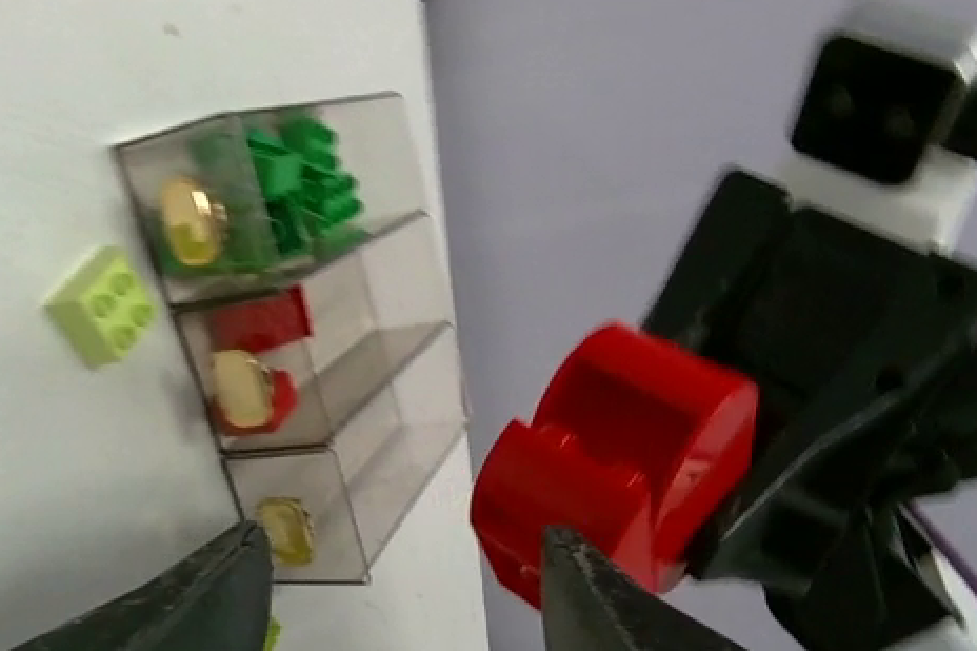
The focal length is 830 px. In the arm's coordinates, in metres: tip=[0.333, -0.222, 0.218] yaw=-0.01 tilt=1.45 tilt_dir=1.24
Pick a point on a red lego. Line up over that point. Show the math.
Red lego: at (617, 464)
Going straight down, the gripper lands: left of the image
Offset right in the image ~ 0.017 m
Offset up in the image ~ 0.016 m
Image right, in the arm's axes = (cos(yaw), sin(yaw)) = (cos(-0.01), sin(-0.01)) = (1.000, -0.010)
Image up, in the arm's axes = (-sin(yaw), cos(yaw)) = (0.010, 1.000)
Move = offset right * image right + offset up * image up = 0.017 * (1.000, -0.010) + 0.016 * (0.010, 1.000) = (0.017, 0.016) m
New position = tip + move = (0.333, -0.222) + (0.017, 0.016) = (0.350, -0.206) m
Distance to move = sqrt(0.017**2 + 0.016**2) = 0.023 m
Lined up before the move (within 0.02 m)? 0.023 >= 0.02, so no
